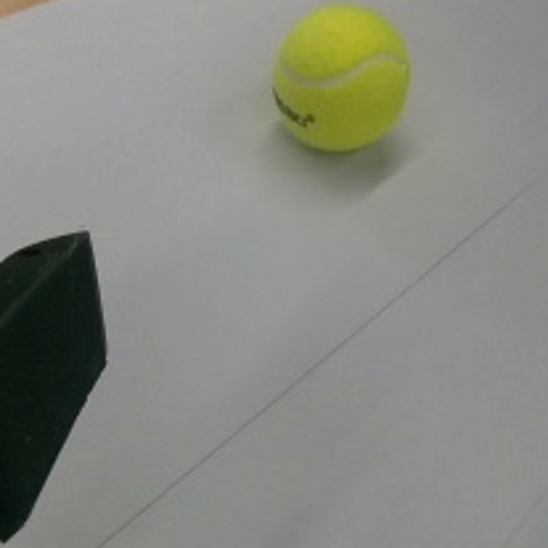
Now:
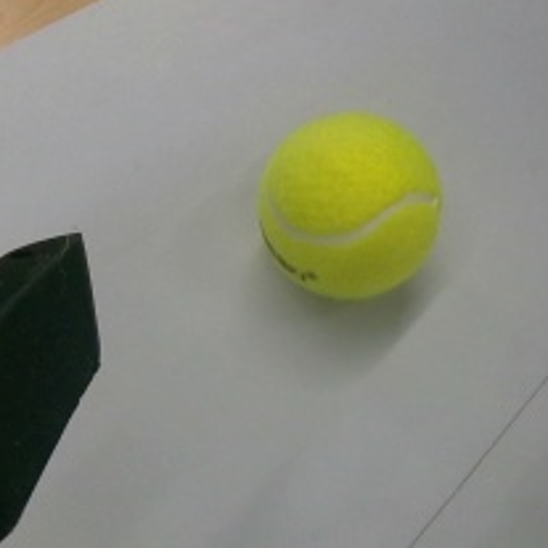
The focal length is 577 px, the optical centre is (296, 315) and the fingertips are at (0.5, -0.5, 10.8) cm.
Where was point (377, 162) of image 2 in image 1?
[360, 27]
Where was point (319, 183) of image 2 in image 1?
[317, 41]
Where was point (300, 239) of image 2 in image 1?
[302, 86]
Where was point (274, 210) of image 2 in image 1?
[284, 68]
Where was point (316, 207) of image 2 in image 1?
[315, 57]
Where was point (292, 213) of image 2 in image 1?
[297, 65]
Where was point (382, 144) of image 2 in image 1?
[365, 17]
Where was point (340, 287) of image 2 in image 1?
[333, 129]
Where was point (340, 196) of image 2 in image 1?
[333, 49]
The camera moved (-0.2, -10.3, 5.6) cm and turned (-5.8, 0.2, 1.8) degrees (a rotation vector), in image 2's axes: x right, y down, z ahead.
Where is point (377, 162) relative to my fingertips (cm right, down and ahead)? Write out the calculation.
In image 1: (360, 27)
Lens distortion: small
Without the rotation = (360, 27) rotated by (5.8, -0.2, -1.8) degrees = (351, -52)
Shift in y = -52 − 162 = -214 px
Pixels from centre = -52 − 315 = -367 px
Depth = (focal length × move down − pixels from centre × move ahead) ÷ shift = (577 × (-10.3) − (-367) × 5.6) ÷ (-214) = (-5943.1 − (-2055.2)) ÷ (-214) = -3887.9 ÷ (-214) = 18.2 cm
Right of the camera = (x − centre x) × depth ÷ focal length = (377 − 296) × 18.2 ÷ 577 = 2.6 cm
Down from the camera = (y − centre y) × depth ÷ focal length = (162 − 315) × 18.2 ÷ 577 = -4.8 cm
From the fingertips = (right, down, depth) − fingertips = (2.6, -4.8, 18.2) − (0.5, -0.5, 10.8) = (2.1, -4.3, 7.4) cm
Would the fingertips close on that exact spot? no
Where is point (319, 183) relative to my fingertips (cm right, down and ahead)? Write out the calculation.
In image 1: (317, 41)
Lens distortion: small
Without the rotation = (317, 41) rotated by (5.8, -0.2, -1.8) degrees = (306, -35)
Shift in y = -35 − 183 = -218 px
Pixels from centre = -35 − 315 = -350 px
Depth = (focal length × move down − pixels from centre × move ahead) ÷ shift = (577 × (-10.3) − (-350) × 5.6) ÷ (-218) = (-5943.1 − (-1960)) ÷ (-218) = -3983.1 ÷ (-218) = 18.3 cm
Right of the camera = (x − centre x) × depth ÷ focal length = (319 − 296) × 18.3 ÷ 577 = 0.7 cm
Down from the camera = (y − centre y) × depth ÷ focal length = (183 − 315) × 18.3 ÷ 577 = -4.2 cm
From the fingertips = (right, down, depth) − fingertips = (0.7, -4.2, 18.3) − (0.5, -0.5, 10.8) = (0.2, -3.7, 7.5) cm
Would the fingertips close on that exact spot? no
